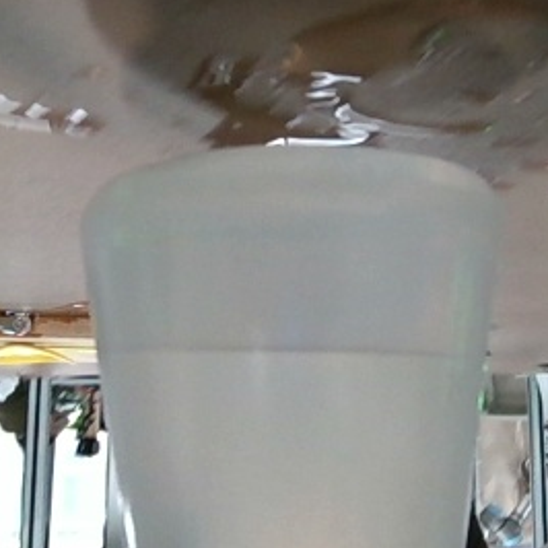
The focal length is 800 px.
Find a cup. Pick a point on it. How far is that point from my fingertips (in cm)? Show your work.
Where the fingertips would meet: pixel (312, 544), depth ≈ 16.4 cm
Cup: pixel (289, 297), depth ≈ 10.2 cm
Ahead = object depth - fingertip depth = 10.2 - 16.4 = -6.2 cm
Right of the fingertips ≈ 0.1 cm
Down from the fingertips ≈ -5.4 cm
Total distance = sqrt(ahead^2 + right^2 + down^2) = sqrt((-6.2)^2 + 0.1^2 + (-5.4)^2) = 8.2 cm
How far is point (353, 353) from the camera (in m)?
0.10
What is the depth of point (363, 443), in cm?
10.7
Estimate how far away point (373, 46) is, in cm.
12.5
